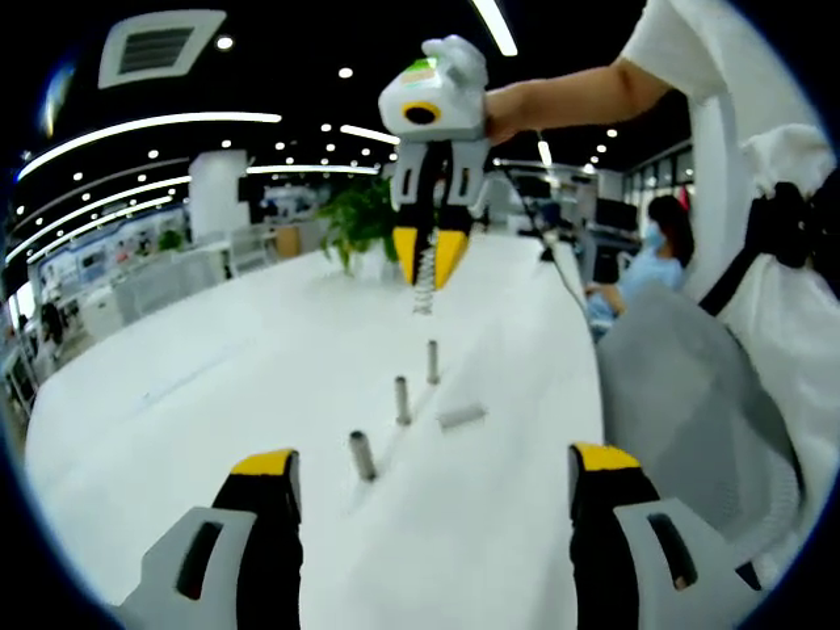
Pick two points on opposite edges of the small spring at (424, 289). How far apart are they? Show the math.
True size ≈ 5.6 cm
Edges: (423, 314), (427, 246)
Size in the image = √((427 − 423)² + (314 − 246)²) = 68 px
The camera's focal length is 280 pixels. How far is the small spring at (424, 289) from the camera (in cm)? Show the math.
Depth = focal length × true size / size in the image = 280 × 5.6 / 68 = 23.1 cm
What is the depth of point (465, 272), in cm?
84.3
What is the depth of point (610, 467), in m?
0.071
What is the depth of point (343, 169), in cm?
538.5
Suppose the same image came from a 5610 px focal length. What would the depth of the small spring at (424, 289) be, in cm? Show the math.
Depth = focal length × true size / size in the image = 5610 × 5.6 / 68 = 462.0 cm
